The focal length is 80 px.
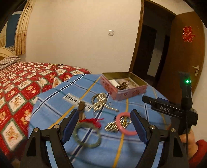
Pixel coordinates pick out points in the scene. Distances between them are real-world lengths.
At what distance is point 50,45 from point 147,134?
2063 mm

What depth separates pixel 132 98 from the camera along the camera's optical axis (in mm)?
320

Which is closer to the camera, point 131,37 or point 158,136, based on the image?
point 158,136

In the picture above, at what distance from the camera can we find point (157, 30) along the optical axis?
1.891m

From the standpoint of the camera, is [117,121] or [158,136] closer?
[158,136]

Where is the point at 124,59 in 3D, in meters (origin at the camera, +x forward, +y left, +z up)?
(1.301, -0.344, 0.522)

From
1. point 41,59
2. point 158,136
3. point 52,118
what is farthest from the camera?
point 41,59

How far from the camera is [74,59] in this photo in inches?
55.85

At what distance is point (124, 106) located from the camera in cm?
27.0

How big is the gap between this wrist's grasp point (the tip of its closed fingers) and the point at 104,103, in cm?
12.1

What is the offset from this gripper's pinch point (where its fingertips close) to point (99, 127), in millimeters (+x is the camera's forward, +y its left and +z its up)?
(44, 11, -56)

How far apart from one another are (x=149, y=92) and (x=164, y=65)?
5.012 feet

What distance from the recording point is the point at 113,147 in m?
0.136

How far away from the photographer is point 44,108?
172mm

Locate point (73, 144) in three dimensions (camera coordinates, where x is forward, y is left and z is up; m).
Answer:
(0.126, 0.063, -0.113)

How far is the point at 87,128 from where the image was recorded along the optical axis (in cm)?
17.1

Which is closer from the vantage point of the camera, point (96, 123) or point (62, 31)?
point (96, 123)

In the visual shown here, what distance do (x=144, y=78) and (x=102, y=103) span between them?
3.085 m

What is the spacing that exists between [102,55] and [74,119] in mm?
1386

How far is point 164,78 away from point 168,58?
0.455 metres

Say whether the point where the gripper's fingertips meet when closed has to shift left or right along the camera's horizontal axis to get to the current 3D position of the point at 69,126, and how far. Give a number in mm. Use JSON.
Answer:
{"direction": "left", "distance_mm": 39}

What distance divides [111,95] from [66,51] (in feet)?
5.014

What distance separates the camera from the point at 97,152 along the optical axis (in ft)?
0.402

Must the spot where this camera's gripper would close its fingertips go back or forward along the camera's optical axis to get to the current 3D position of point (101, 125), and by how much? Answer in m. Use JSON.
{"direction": "forward", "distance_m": 0.058}

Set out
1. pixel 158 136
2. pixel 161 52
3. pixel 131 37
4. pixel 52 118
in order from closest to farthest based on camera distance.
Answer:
pixel 158 136 → pixel 52 118 → pixel 131 37 → pixel 161 52

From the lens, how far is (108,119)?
21.1 centimetres

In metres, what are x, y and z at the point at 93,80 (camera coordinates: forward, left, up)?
(0.385, 0.053, 0.044)
